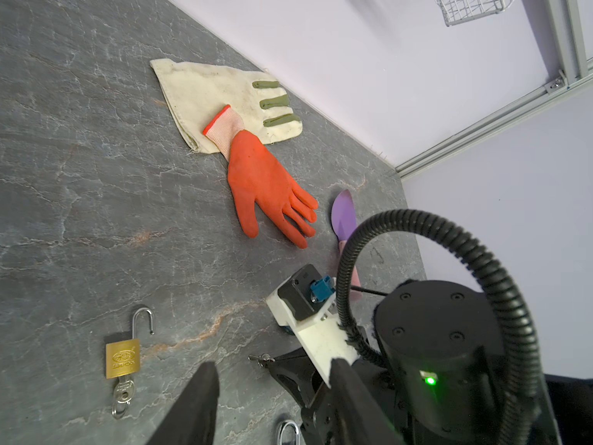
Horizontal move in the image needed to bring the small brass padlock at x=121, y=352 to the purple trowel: right.
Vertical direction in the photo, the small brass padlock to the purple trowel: up.
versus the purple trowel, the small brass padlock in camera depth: closer
